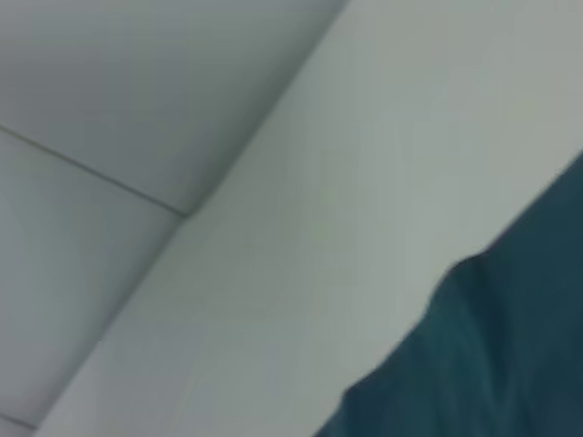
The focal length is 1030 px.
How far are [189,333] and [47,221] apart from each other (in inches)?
9.89

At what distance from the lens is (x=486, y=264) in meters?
0.531

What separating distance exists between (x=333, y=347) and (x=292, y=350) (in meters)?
0.059

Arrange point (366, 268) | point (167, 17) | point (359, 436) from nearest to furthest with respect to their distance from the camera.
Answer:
1. point (359, 436)
2. point (366, 268)
3. point (167, 17)

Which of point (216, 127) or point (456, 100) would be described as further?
point (216, 127)

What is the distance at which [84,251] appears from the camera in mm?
1099

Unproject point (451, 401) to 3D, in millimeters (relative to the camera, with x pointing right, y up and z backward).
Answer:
(77, -88, -508)

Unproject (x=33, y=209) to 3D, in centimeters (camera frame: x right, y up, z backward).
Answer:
(-26.7, 0.9, -106.2)

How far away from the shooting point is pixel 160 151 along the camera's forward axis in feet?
3.337

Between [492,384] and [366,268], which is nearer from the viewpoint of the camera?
[492,384]

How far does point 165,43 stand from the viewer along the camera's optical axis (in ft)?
3.090

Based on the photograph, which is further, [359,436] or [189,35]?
[189,35]

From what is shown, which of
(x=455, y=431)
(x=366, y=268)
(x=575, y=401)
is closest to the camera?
(x=575, y=401)

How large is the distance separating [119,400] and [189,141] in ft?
0.863

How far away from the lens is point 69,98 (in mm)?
977

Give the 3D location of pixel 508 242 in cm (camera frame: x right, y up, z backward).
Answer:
(10.7, -1.2, -52.4)

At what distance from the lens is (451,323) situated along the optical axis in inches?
21.05

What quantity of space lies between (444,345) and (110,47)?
0.525 m

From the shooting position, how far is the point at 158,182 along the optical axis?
3.419 ft

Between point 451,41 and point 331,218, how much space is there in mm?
148

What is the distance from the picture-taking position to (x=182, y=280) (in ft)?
3.263

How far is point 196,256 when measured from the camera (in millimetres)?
988

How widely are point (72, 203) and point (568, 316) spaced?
27.23 inches
